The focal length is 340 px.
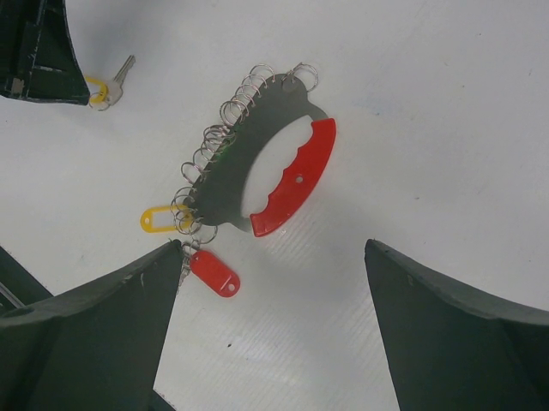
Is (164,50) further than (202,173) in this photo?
Yes

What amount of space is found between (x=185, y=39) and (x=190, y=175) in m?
0.132

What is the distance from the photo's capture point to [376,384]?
0.255 metres

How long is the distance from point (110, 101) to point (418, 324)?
32.6 cm

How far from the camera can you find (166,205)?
0.296m

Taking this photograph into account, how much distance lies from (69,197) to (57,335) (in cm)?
28.9

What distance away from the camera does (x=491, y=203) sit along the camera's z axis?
0.851ft

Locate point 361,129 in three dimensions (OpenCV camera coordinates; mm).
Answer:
(72, -68, 281)

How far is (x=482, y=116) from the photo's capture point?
26.8cm

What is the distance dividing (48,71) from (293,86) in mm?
185

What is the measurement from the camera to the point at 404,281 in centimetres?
10.5

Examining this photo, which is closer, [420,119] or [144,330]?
[144,330]

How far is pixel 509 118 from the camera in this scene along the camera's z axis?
0.266 meters

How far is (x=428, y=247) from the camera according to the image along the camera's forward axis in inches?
10.32

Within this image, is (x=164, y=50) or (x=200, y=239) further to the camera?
(x=164, y=50)

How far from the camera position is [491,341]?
0.208 ft

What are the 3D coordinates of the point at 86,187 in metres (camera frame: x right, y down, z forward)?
(-0.176, -0.021, 0.309)

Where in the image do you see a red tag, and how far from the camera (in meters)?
[214, 272], 0.280 meters

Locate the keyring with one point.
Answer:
[233,171]
